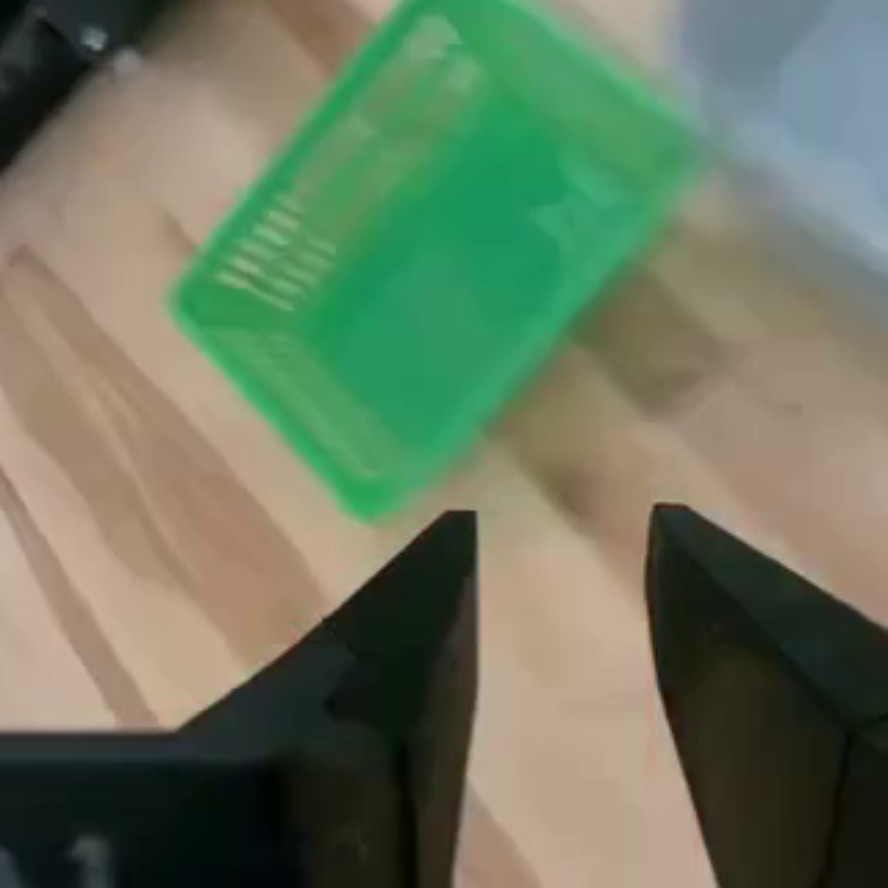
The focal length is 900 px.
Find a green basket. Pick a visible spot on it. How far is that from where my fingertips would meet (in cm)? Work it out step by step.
Where the fingertips would meet: at (563, 546), depth ≈ 10.9 cm
Green basket: at (484, 167), depth ≈ 33.7 cm
Forward = object depth - fingertip depth = 33.7 - 10.9 = 22.8 cm
Right of the fingertips ≈ -0.7 cm
Down from the fingertips ≈ -10.3 cm
Straight-line distance = √(forward² + right² + down²) = √(22.8² + (-0.7)² + (-10.3)²) = 25.0 cm
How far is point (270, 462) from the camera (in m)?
0.353
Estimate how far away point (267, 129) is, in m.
0.371
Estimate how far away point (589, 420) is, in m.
0.315
